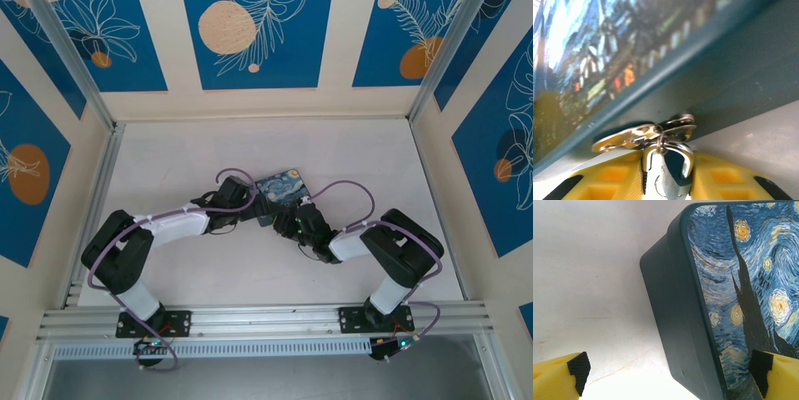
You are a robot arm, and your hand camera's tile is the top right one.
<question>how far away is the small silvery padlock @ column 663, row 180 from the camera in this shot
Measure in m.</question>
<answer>0.092 metres</answer>
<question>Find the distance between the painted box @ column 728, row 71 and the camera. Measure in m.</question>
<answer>0.044 metres</answer>
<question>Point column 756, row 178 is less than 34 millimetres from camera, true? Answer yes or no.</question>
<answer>No</answer>
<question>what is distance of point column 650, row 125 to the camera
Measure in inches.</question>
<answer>2.4 inches</answer>
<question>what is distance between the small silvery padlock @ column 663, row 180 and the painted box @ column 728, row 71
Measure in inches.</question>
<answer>2.9 inches</answer>
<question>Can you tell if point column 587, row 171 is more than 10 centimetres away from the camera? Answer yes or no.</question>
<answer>No</answer>
